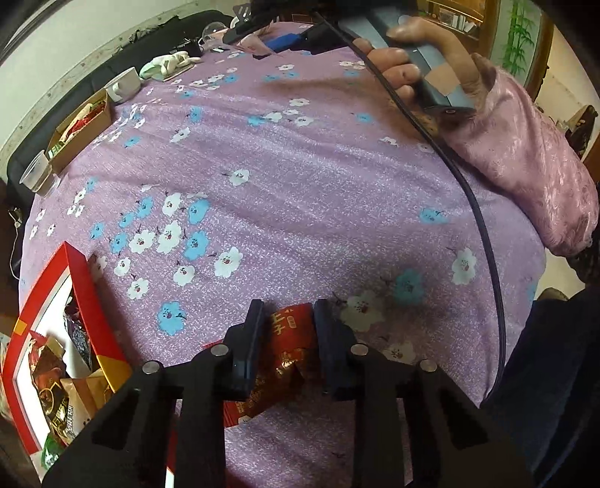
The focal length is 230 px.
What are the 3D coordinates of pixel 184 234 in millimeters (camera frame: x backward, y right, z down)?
(-159, -77, -9)

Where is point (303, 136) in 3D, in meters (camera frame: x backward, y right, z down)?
(-0.195, 0.014, -0.100)

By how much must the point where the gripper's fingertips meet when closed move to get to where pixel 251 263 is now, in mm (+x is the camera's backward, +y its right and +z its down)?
(-11, -22, -24)

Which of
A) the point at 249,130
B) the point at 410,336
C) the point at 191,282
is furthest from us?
the point at 249,130

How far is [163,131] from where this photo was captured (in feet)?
0.771

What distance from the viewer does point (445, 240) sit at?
13.2cm

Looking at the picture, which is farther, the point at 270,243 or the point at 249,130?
the point at 249,130

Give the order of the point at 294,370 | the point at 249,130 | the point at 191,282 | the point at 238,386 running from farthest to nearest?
the point at 249,130, the point at 191,282, the point at 294,370, the point at 238,386

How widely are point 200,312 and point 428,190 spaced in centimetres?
18.6

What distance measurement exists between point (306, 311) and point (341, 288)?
0.092 feet

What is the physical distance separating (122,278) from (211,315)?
0.091 metres

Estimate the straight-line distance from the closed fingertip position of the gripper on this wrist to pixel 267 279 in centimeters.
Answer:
2.0

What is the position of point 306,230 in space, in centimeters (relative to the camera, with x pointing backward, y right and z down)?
(-14.9, 1.2, -1.0)

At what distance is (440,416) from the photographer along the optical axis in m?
0.041

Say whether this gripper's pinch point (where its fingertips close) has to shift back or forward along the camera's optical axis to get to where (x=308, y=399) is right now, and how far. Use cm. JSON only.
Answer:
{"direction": "back", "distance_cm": 2.9}

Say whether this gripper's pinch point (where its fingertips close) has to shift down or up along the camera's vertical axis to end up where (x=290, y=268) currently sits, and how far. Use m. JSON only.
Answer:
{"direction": "up", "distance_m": 0.021}

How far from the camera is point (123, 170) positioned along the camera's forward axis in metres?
0.212

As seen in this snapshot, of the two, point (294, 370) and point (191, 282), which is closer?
point (294, 370)

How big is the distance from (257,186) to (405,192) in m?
0.114

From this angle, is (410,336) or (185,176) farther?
(185,176)

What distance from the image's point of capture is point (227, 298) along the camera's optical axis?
0.437 ft

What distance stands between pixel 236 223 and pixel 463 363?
17.3cm

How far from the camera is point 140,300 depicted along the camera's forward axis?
5.47 inches

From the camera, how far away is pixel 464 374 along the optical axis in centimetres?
9.1

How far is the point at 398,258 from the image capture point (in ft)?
0.433

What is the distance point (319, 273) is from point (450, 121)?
172 mm

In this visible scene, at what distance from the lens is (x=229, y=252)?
0.147 metres
